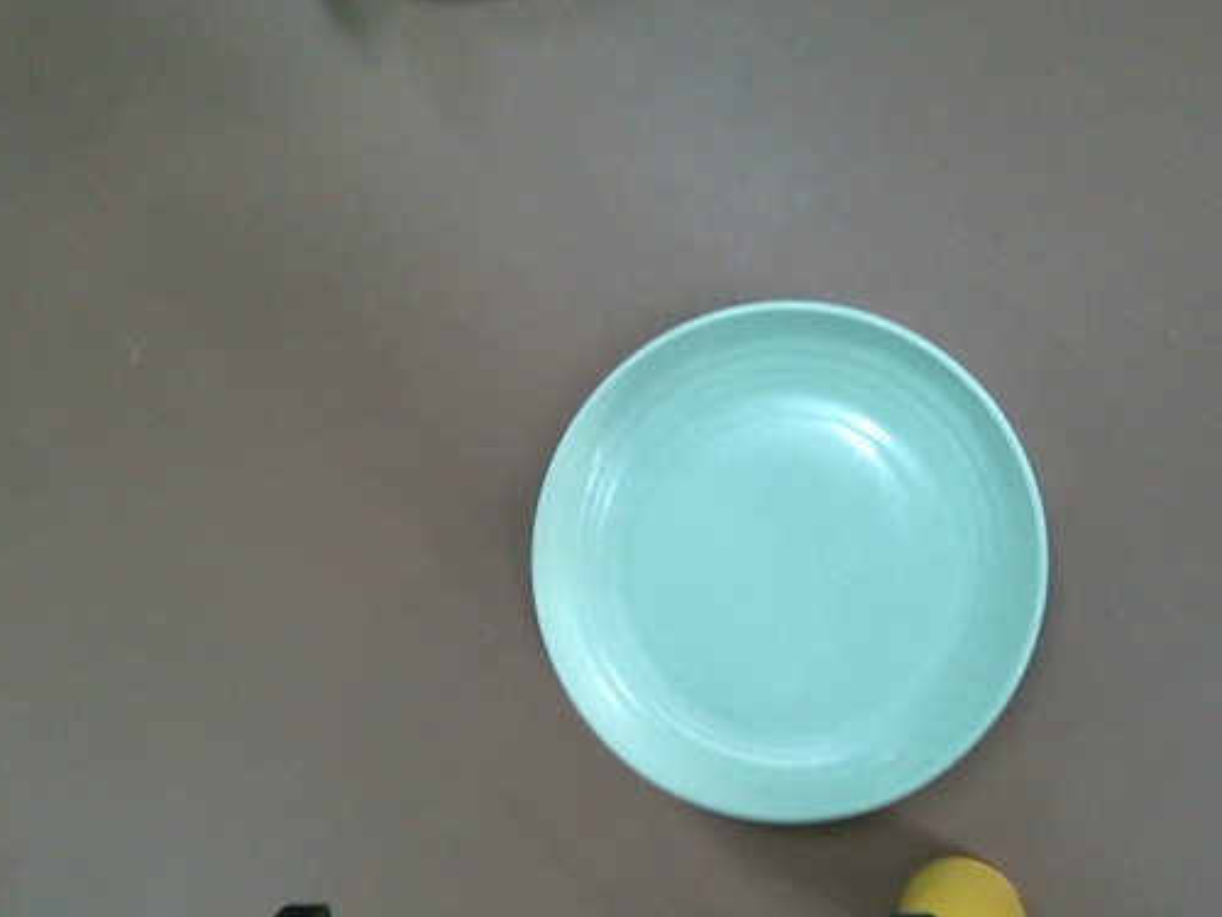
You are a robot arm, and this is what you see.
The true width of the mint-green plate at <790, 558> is 20 centimeters.
